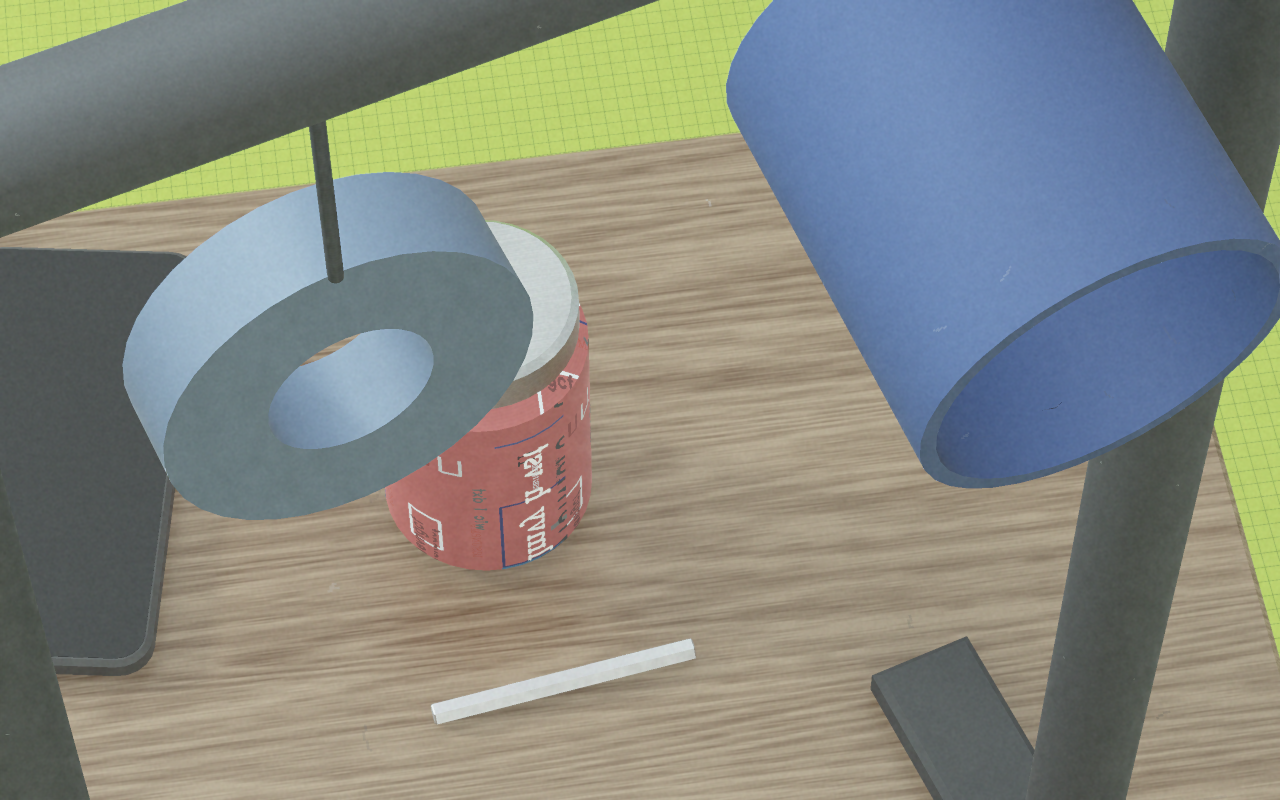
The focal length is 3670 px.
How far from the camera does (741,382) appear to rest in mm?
1093

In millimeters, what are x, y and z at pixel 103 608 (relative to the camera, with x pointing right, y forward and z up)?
(-152, 1041, -59)

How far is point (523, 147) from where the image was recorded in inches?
81.04

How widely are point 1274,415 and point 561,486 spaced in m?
0.995

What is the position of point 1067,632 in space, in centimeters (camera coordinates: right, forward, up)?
(10.1, 86.4, -5.5)

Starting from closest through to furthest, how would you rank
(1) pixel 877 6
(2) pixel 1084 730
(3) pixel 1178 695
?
(1) pixel 877 6 < (2) pixel 1084 730 < (3) pixel 1178 695

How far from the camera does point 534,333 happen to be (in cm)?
98.3

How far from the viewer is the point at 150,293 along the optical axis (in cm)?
110.1

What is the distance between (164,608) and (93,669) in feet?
0.096

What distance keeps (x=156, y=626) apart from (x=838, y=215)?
0.476 meters

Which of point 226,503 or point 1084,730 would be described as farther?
point 1084,730

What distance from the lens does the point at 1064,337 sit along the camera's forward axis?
0.649 m

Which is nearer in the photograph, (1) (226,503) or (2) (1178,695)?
(1) (226,503)

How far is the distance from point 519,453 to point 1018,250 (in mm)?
429

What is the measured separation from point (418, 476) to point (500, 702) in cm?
6.8

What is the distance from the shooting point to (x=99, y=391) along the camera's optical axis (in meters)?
1.082

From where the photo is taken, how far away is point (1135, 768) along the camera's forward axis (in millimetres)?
1021

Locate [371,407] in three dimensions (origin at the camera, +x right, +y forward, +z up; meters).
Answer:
(-0.049, 0.668, -0.001)

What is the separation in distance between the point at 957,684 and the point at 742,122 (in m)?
0.414

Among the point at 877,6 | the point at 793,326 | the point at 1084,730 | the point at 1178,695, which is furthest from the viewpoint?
the point at 793,326

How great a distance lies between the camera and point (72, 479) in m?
1.065

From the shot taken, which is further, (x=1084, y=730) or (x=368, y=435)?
(x=1084, y=730)

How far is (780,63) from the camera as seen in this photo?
61.7cm
